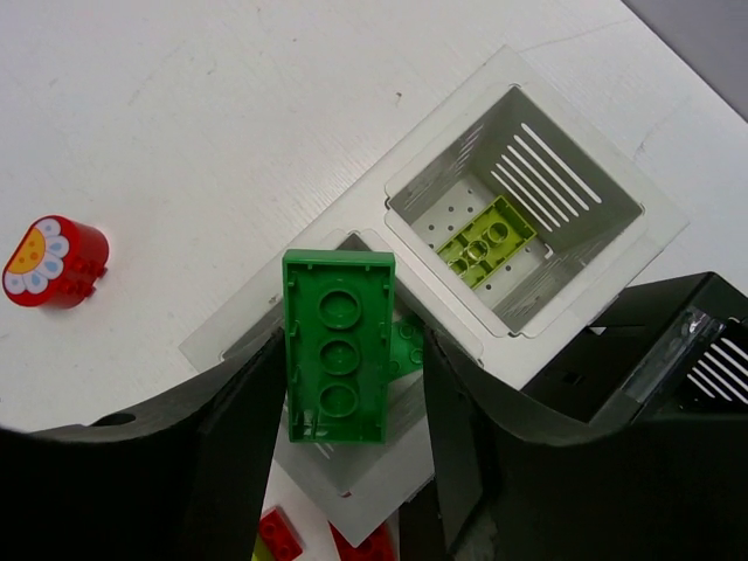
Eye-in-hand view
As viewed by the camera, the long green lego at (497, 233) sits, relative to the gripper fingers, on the right.
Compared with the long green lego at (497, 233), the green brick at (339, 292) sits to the left in the photo.
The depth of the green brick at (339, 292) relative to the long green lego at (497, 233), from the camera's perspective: closer.
